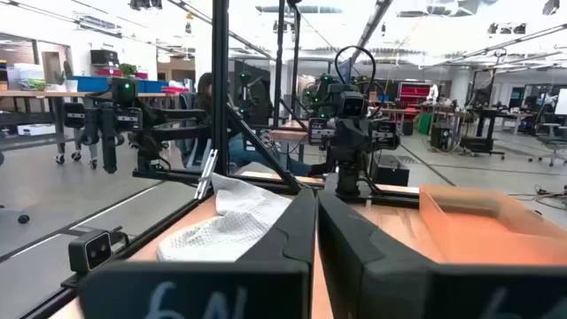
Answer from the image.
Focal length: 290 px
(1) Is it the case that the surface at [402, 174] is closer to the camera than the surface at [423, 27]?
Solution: Yes
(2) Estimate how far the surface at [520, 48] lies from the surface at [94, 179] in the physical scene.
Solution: My estimate is 22.8ft.
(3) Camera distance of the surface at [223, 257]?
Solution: About 1.6ft.
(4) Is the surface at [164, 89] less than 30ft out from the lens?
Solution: Yes
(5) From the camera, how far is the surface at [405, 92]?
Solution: It's about 17.8ft away.
